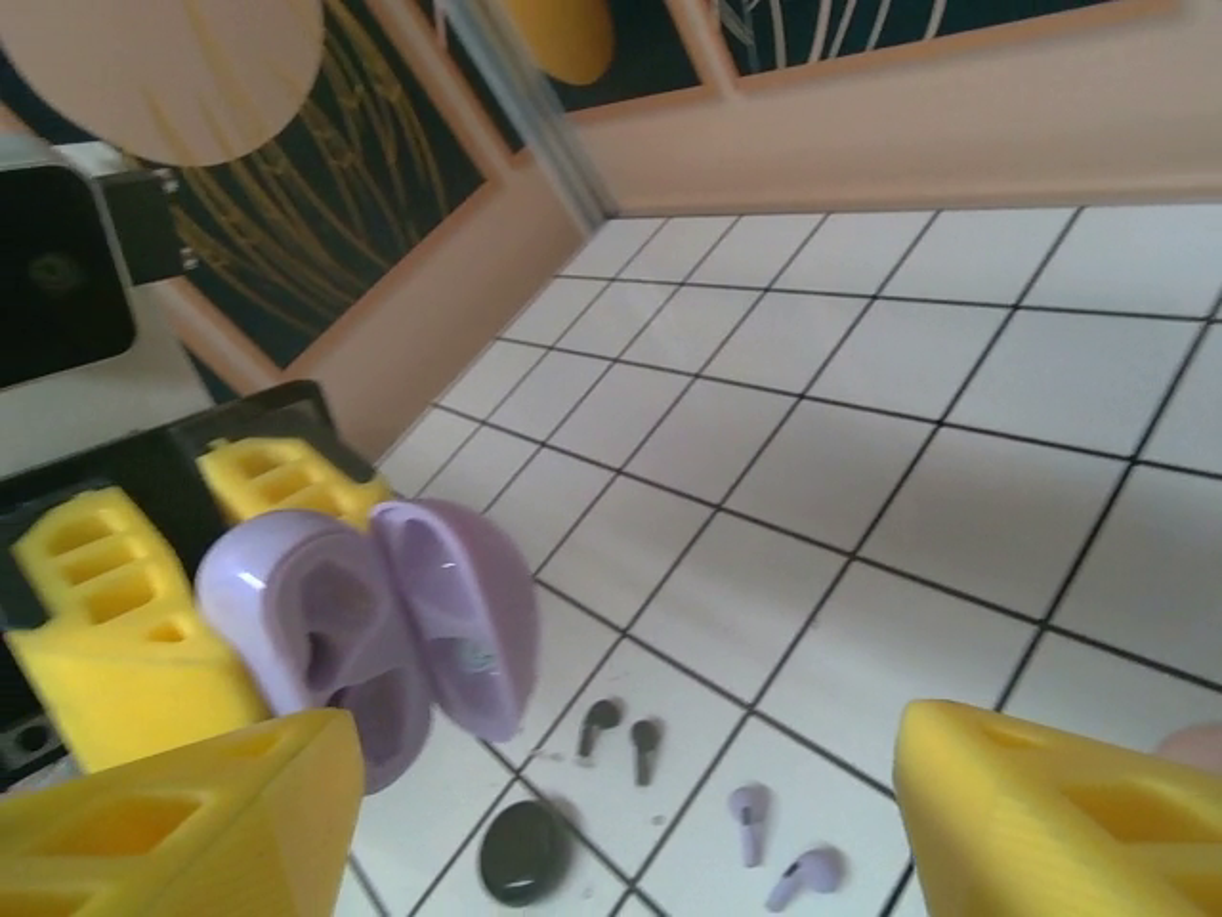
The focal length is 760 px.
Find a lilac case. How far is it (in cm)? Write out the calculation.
Pixel: (405, 616)
Opposite edges: (254, 679), (527, 570)
Size in the image = sqrt((527 - 254)^2 + (679 - 570)^2) = 294 px
Actual size: about 4.3 cm
Depth = focal length * actual size / size in the image = 760 * 4.3 / 294 = 11.1 cm
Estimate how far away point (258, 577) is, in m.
0.103
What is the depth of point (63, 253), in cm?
14.5
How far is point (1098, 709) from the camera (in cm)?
30.3
